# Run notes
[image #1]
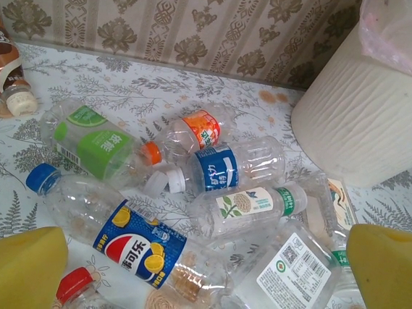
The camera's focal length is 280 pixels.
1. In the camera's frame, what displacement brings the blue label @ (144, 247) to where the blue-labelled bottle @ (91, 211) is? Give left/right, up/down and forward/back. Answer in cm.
5.2 centimetres left, 3.1 centimetres up, 0.7 centimetres forward
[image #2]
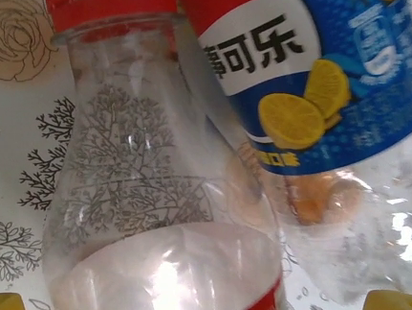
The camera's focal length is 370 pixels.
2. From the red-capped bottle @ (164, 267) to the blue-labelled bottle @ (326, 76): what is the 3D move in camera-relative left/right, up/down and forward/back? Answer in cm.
3.8 centimetres right, 4.3 centimetres up, 1.4 centimetres forward
